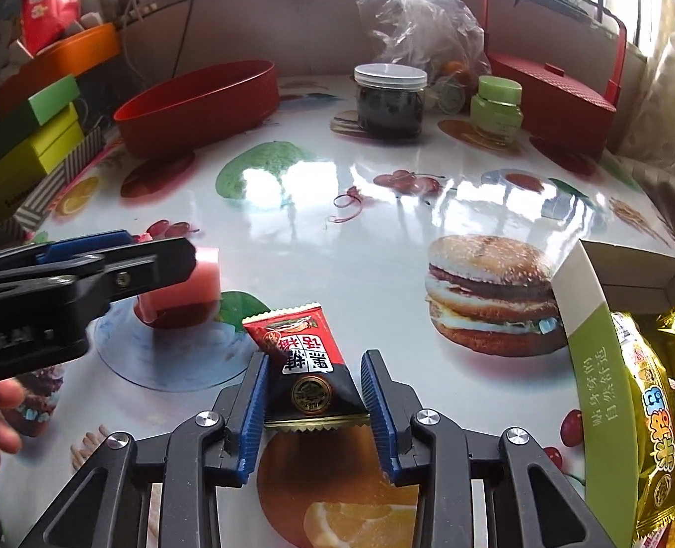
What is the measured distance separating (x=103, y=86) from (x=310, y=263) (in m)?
0.583

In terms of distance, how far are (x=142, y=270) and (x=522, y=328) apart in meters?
0.171

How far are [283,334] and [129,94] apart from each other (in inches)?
24.44

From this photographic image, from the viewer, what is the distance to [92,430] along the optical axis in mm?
104

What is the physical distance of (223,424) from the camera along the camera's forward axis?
0.232 ft

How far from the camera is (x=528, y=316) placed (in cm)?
14.0

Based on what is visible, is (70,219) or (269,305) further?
(70,219)

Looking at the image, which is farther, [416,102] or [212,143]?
[212,143]

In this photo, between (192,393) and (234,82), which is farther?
(234,82)

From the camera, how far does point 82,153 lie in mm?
306

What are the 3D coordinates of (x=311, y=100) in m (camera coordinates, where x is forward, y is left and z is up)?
(0.344, 0.030, 0.221)

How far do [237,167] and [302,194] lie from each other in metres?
0.076

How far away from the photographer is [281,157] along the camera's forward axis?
24.4 cm

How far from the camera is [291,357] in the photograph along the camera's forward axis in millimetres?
109

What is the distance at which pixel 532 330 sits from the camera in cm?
13.4

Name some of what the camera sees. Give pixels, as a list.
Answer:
- open green box (603, 370)

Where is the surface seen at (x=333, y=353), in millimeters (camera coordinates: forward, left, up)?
(114, 1, -30)

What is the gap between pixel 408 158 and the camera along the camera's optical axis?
0.779 feet
